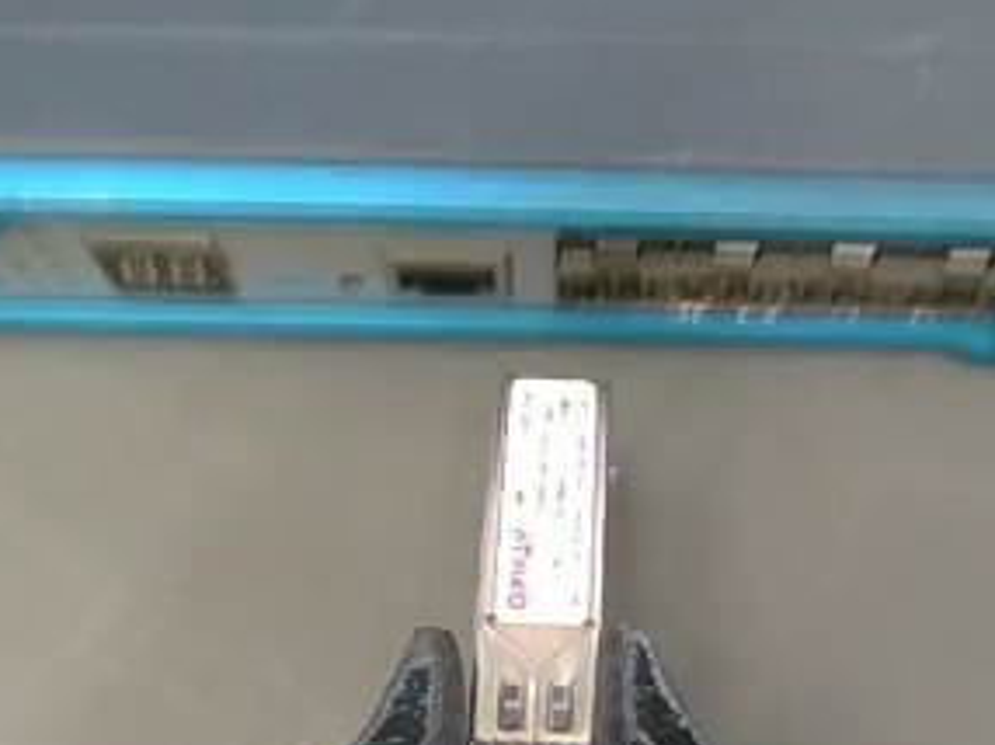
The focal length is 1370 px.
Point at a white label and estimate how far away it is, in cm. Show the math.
Position in the image: (547, 513)
Edges: (502, 501), (592, 503)
Size in the image = √((592 − 502)² + (503 − 501)²) = 90 px
True size ≈ 1.0 cm
Distance from the camera = focal length × true size ÷ size in the image = 1370 × 1.0 ÷ 90 = 15.2 cm
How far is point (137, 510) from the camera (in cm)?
18.0
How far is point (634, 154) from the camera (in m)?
0.151
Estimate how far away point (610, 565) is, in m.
0.179
